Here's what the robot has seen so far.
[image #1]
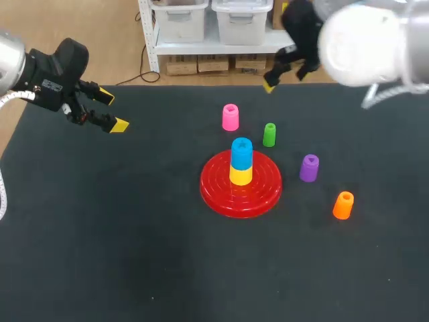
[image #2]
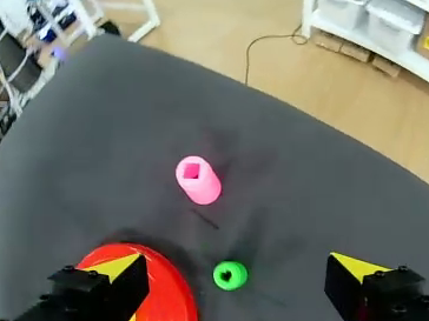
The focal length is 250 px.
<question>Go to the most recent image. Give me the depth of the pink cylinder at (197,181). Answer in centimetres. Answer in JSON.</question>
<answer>{"result_cm": 24.1}</answer>
